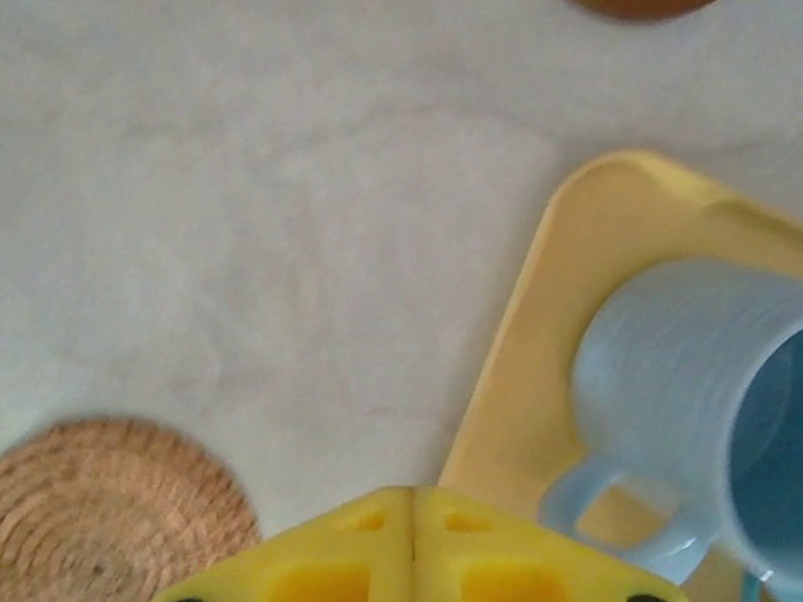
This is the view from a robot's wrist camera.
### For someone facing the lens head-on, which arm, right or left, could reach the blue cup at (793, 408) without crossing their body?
Left.

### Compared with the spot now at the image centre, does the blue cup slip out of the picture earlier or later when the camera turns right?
Later.

